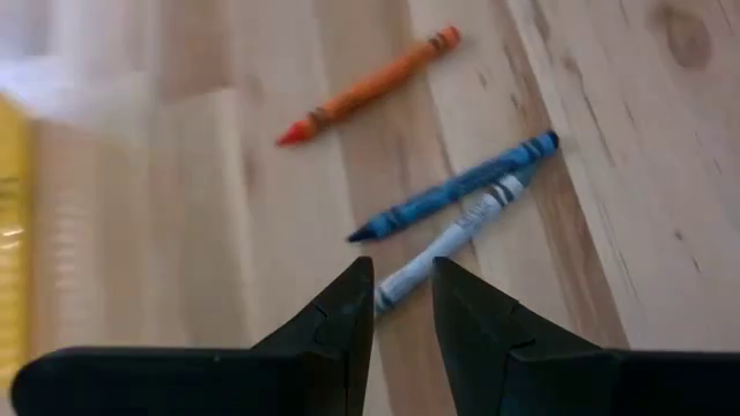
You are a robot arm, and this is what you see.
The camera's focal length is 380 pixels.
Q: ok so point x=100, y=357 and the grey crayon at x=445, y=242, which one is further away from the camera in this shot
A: Probably the grey crayon at x=445, y=242.
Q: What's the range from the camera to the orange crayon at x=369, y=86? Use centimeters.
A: It's about 16.2 centimeters away.
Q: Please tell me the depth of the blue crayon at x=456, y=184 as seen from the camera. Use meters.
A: Roughly 0.149 meters from the viewpoint.
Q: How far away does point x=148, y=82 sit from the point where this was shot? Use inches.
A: 7.0 inches or so.
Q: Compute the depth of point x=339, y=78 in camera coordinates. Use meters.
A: It's about 0.168 meters away.
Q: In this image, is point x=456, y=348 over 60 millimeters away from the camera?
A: Yes
